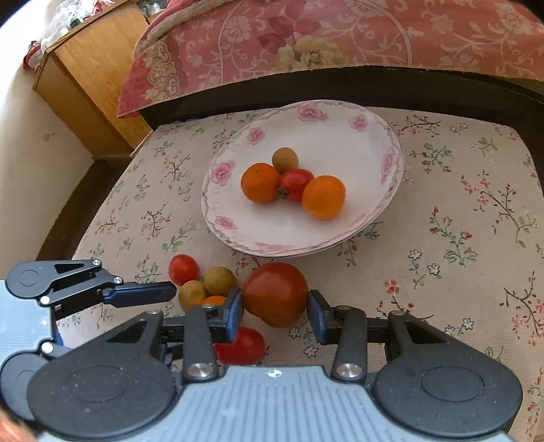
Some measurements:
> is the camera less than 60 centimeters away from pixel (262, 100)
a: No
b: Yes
b
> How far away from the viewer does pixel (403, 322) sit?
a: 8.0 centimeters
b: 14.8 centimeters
a
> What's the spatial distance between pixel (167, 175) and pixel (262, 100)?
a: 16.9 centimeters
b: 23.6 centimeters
a
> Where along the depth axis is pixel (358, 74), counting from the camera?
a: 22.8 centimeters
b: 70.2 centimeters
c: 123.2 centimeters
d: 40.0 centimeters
a
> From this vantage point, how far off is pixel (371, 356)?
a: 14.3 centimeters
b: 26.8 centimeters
a
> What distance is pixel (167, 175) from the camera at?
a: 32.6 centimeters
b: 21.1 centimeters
a
